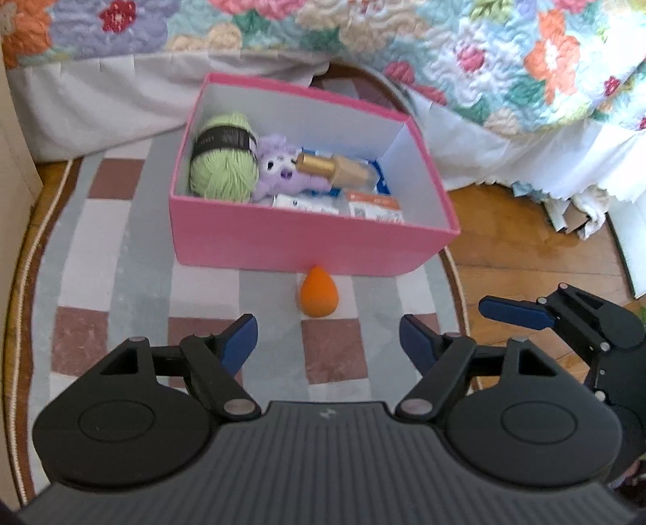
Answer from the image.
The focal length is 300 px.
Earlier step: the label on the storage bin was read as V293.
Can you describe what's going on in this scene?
A pink open box holding green yarn, a purple plush toy and a few other small items sits on a checked rug beside a floral quilt. An orange teardrop-shaped item lies on the rug in front of the box, and black gripper parts with blue tips reach in from the bottom and right.
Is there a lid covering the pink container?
No, the pink container is open at the top.
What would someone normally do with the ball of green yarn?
It is normally used for knitting or crocheting.
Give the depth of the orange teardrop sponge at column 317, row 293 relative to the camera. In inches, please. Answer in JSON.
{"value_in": 11.5}
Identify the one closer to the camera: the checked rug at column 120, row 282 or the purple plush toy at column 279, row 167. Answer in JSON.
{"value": "checked rug"}
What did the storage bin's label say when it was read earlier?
The storage bin's label said V293.
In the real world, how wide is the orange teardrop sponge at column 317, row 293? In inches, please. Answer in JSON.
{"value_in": 1.6}
